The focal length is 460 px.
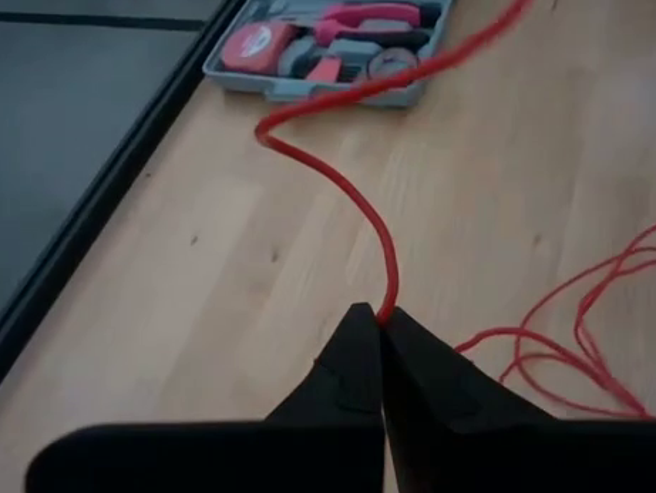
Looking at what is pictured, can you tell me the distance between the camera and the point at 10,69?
2173mm

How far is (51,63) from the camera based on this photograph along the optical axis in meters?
2.12

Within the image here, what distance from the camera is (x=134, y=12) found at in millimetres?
2163

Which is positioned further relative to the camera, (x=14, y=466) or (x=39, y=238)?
(x=39, y=238)

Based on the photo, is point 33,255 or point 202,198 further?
point 33,255

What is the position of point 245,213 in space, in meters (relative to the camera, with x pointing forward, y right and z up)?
(0.359, -0.064, 0.026)

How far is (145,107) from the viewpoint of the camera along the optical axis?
0.42 m

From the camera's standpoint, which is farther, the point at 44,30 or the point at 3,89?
the point at 44,30

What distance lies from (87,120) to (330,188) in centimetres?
182.2

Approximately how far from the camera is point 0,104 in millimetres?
2048

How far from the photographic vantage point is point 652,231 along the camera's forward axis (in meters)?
0.27

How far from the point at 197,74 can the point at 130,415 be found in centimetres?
31.4

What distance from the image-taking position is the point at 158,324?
329mm

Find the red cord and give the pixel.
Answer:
[357,198]

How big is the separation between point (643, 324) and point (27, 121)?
2269 millimetres

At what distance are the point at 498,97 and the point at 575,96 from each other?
0.179ft

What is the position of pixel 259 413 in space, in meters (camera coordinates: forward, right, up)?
(0.279, -0.041, -0.101)

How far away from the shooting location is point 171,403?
0.973 ft
